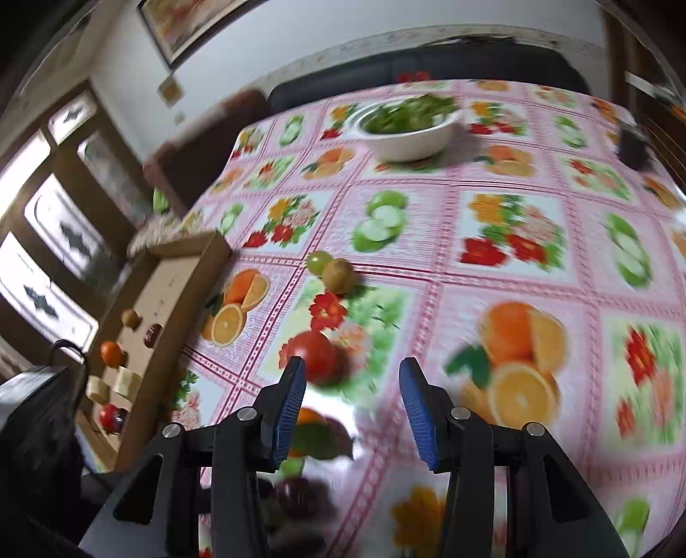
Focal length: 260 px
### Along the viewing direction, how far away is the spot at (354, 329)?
0.187 metres

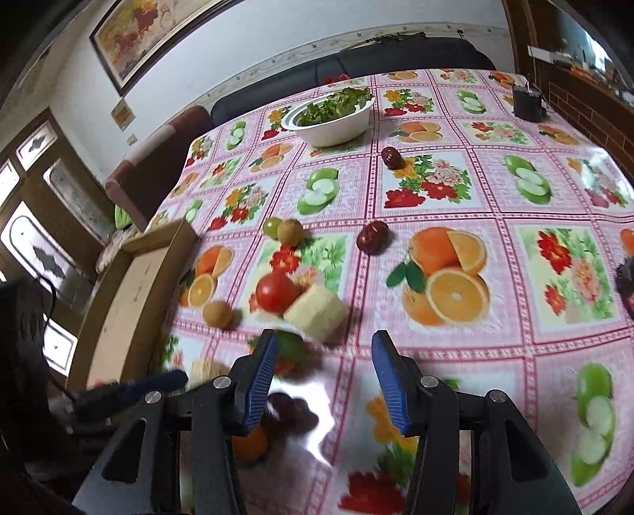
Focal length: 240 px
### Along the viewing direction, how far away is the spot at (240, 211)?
0.310 metres

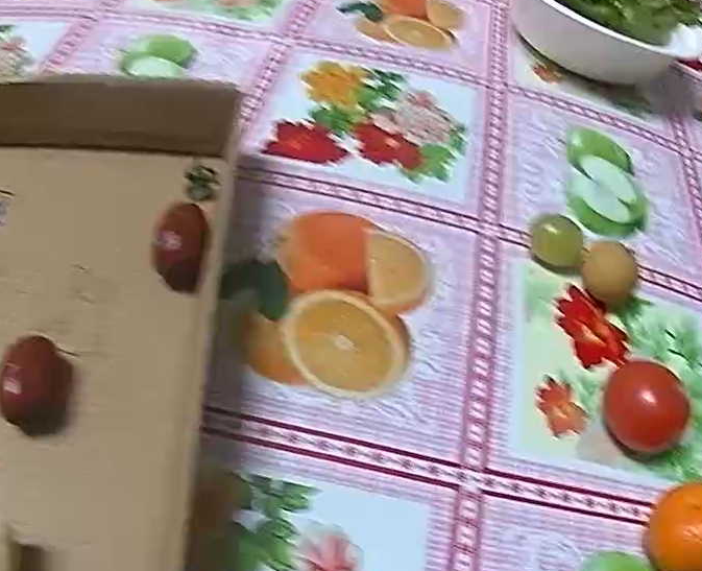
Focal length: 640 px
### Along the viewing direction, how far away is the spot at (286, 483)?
0.193 metres

